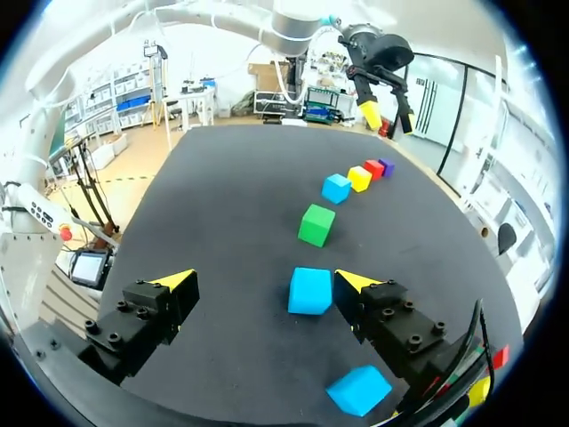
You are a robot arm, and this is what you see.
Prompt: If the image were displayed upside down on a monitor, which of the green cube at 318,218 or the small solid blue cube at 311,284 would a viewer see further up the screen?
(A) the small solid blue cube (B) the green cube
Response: A

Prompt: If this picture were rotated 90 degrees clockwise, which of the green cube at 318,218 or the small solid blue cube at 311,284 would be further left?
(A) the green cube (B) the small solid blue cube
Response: B

